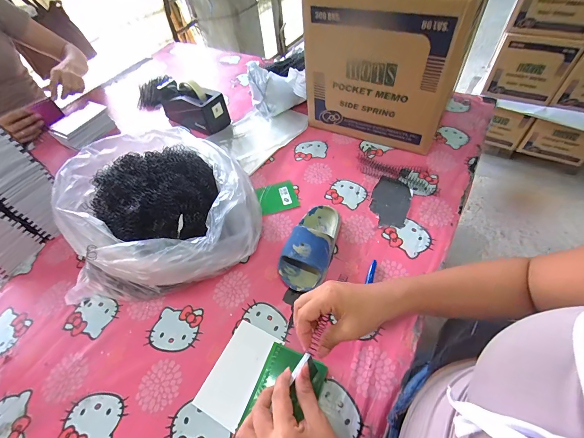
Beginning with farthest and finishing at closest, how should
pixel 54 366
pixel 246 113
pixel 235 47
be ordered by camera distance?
pixel 235 47, pixel 246 113, pixel 54 366

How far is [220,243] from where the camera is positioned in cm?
47.5

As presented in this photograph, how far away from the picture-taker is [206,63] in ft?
3.553

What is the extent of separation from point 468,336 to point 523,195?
62.91 inches

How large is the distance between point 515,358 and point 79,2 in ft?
6.975

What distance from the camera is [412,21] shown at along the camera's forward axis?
0.487 metres

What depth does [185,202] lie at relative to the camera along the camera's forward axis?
48.5cm

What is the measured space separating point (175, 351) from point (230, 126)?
0.596 m

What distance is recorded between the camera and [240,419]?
38.9 cm

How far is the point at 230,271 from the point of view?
0.530m

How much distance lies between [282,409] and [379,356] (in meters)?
0.188

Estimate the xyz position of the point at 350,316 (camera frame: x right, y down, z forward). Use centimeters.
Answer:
(6.5, 10.8, 31.9)

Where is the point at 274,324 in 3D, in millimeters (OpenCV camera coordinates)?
(-28, 169, 464)

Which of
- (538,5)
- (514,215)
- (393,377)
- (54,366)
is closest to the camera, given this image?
(393,377)

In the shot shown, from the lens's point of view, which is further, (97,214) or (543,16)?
(543,16)

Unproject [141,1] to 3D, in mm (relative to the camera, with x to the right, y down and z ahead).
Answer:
(-854, -1238, 1646)

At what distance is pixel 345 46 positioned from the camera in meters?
0.568

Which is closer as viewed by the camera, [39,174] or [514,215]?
[39,174]

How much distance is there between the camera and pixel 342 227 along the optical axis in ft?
1.857

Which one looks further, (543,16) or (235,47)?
(235,47)

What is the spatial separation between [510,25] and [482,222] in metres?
0.893

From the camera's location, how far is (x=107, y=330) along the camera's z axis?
486 millimetres

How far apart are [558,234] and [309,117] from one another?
1.422 metres
